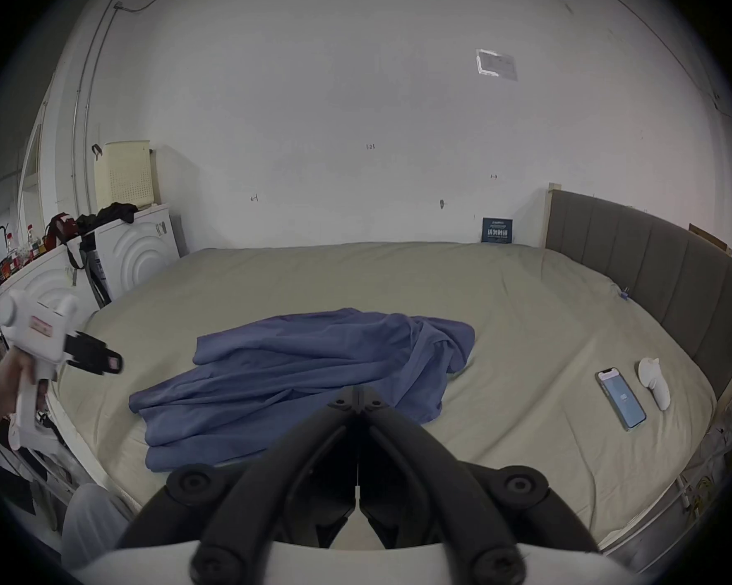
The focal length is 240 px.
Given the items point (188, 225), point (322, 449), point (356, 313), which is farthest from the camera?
point (188, 225)

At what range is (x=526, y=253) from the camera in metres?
0.862

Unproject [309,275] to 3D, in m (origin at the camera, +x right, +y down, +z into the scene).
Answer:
(-0.184, -0.057, 0.756)

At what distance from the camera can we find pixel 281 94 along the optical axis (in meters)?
0.850

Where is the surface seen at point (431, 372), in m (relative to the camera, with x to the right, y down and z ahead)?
(0.097, 0.117, 0.326)

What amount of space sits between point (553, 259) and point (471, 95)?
844 millimetres

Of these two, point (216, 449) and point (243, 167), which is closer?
point (216, 449)

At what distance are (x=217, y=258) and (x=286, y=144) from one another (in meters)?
0.658

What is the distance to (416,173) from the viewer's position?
1.002m

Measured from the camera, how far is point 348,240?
117.8cm

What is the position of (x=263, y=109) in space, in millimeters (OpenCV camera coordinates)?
(-522, -937, 891)

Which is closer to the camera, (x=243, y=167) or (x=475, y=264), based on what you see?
(x=475, y=264)

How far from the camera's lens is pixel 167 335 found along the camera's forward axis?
0.454 metres

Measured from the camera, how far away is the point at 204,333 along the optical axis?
1.544 feet

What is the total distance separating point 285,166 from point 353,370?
1080 millimetres

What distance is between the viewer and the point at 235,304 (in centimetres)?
59.2

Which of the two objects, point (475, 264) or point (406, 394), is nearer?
point (406, 394)

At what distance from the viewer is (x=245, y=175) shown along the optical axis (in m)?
1.059

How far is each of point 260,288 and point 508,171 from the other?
1.222m

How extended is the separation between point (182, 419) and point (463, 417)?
425 mm

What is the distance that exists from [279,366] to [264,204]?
104.0cm

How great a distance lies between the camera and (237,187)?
109.0 centimetres

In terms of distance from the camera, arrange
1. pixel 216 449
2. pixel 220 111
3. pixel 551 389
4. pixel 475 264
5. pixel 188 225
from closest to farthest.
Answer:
1. pixel 216 449
2. pixel 551 389
3. pixel 475 264
4. pixel 220 111
5. pixel 188 225
